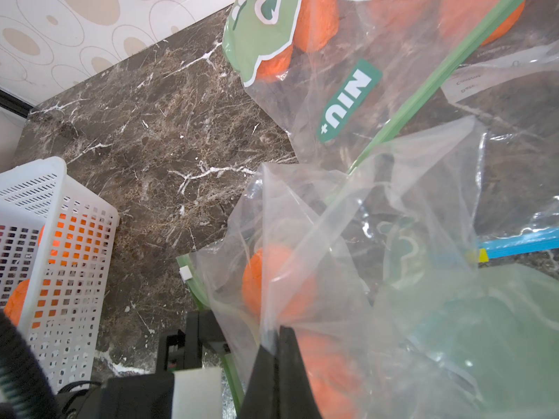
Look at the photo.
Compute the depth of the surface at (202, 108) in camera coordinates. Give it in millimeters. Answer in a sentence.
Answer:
The surface at (202, 108) appears at a camera distance of 380 millimeters.
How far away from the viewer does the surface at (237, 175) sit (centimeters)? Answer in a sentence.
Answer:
In this image, the depth of the surface at (237, 175) is roughly 31.7 centimeters.
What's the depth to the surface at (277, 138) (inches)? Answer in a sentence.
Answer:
Along the camera's viewing axis, the surface at (277, 138) is 12.1 inches out.
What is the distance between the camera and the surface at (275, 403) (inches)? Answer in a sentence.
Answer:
Along the camera's viewing axis, the surface at (275, 403) is 2.5 inches out.
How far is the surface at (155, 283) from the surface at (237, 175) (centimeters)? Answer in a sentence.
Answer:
The distance separating the surface at (155, 283) and the surface at (237, 175) is roughly 17.8 centimeters.
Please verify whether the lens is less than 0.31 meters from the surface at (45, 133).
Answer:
no
